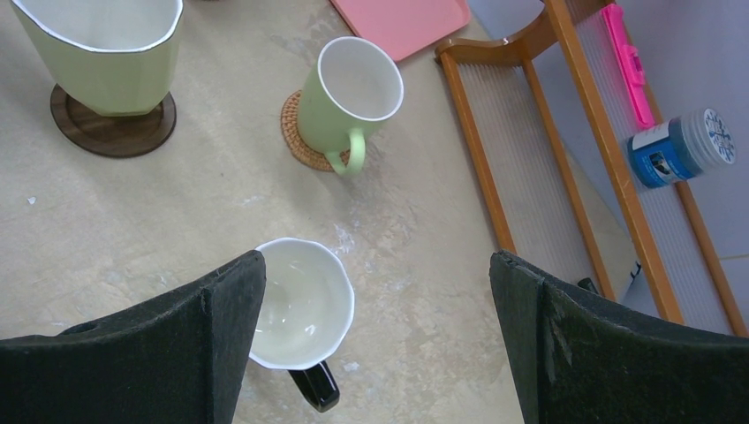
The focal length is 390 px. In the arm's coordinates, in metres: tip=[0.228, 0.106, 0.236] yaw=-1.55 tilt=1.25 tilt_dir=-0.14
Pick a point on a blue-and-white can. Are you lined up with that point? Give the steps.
Blue-and-white can: at (684, 147)
Going straight down, the gripper lands at: (268, 307)
Gap right in the image ≈ 0.342 m
Gap up in the image ≈ 0.147 m
Image right, in the arm's axes = (cos(yaw), sin(yaw)) = (cos(-1.55), sin(-1.55)) = (0.021, -1.000)
Image up, in the arm's axes = (-sin(yaw), cos(yaw)) = (1.000, 0.021)
Move = gap right * image right + gap up * image up = 0.342 * (0.021, -1.000) + 0.147 * (1.000, 0.021) = (0.154, -0.339) m
Target = tip + move = (0.228, 0.106) + (0.154, -0.339) = (0.382, -0.233) m
Distance to move = sqrt(0.154^2 + (-0.339)^2) = 0.372 m
Lined up (within 0.02 m)? 0.372 >= 0.02, so no
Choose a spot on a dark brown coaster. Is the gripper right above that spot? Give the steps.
Dark brown coaster: at (123, 136)
Going straight down, the gripper lands at: (268, 307)
Gap right in the image ≈ -0.137 m
Gap up in the image ≈ 0.136 m
Image right, in the arm's axes = (cos(yaw), sin(yaw)) = (cos(-1.55), sin(-1.55)) = (0.021, -1.000)
Image up, in the arm's axes = (-sin(yaw), cos(yaw)) = (1.000, 0.021)
Move = gap right * image right + gap up * image up = -0.137 * (0.021, -1.000) + 0.136 * (1.000, 0.021) = (0.133, 0.140) m
Target = tip + move = (0.228, 0.106) + (0.133, 0.140) = (0.361, 0.246) m
Distance to move = sqrt(0.133^2 + 0.140^2) = 0.193 m
Lined up (within 0.02 m)? 0.193 >= 0.02, so no
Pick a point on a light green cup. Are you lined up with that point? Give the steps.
Light green cup: at (351, 92)
Going straight down, the gripper lands at: (268, 307)
Gap right in the image ≈ 0.050 m
Gap up in the image ≈ 0.205 m
Image right, in the arm's axes = (cos(yaw), sin(yaw)) = (cos(-1.55), sin(-1.55)) = (0.021, -1.000)
Image up, in the arm's axes = (-sin(yaw), cos(yaw)) = (1.000, 0.021)
Move = gap right * image right + gap up * image up = 0.050 * (0.021, -1.000) + 0.205 * (1.000, 0.021) = (0.206, -0.046) m
Target = tip + move = (0.228, 0.106) + (0.206, -0.046) = (0.434, 0.060) m
Distance to move = sqrt(0.206^2 + (-0.046)^2) = 0.211 m
Lined up (within 0.02 m)? 0.211 >= 0.02, so no
